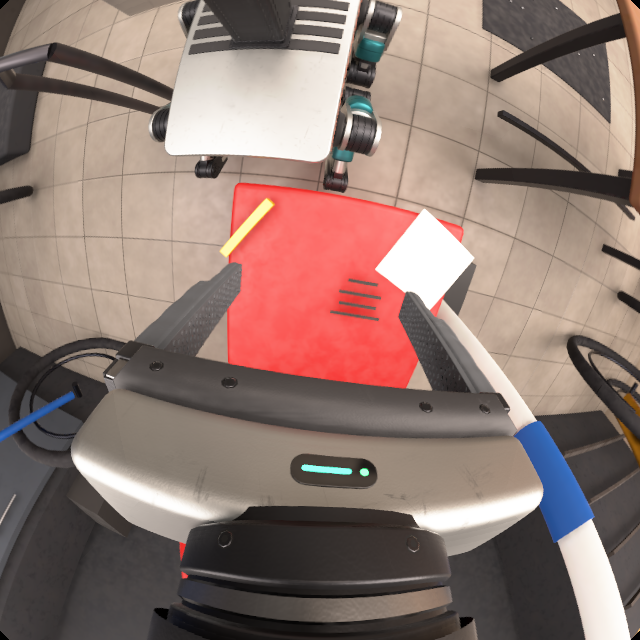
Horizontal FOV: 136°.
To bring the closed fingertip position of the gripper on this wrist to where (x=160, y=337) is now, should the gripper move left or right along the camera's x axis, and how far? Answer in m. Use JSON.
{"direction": "left", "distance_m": 0.069}

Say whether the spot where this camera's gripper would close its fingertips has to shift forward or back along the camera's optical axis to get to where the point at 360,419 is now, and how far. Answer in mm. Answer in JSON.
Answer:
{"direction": "back", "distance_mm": 139}

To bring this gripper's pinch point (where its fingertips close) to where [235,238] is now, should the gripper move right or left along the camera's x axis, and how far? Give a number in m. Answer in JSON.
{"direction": "left", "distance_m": 0.186}

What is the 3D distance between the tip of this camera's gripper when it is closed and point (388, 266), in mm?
422

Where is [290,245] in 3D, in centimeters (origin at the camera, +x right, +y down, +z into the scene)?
(-6.5, -16.4, 57.6)

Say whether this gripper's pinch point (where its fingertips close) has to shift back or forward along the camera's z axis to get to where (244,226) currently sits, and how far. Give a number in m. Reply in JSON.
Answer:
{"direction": "forward", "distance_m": 0.328}

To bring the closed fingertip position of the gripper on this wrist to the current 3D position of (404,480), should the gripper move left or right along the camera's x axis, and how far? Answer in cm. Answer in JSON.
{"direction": "right", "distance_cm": 1.7}

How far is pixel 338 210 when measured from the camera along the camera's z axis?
53.7 cm

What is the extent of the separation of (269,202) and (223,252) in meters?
0.153

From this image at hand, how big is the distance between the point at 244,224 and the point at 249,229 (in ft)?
0.051

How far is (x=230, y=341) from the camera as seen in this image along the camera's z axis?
69.9cm

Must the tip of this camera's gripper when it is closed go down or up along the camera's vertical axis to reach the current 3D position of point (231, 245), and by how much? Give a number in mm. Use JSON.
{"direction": "up", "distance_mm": 141}

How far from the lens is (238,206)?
1.755 feet

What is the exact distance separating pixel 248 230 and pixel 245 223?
0.017m

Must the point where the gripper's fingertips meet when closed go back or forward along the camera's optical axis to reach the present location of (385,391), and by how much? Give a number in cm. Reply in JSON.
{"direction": "back", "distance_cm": 12.8}

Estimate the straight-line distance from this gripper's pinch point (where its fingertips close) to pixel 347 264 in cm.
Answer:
40.4

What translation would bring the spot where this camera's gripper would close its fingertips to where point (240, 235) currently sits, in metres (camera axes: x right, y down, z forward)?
(-0.174, -0.159, 0.338)

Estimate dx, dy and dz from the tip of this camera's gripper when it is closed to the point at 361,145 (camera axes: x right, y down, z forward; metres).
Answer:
(0.086, -0.349, 0.279)

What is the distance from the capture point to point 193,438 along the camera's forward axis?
0.170ft

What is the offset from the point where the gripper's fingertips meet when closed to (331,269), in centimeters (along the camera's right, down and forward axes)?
(2.4, -9.1, 39.3)
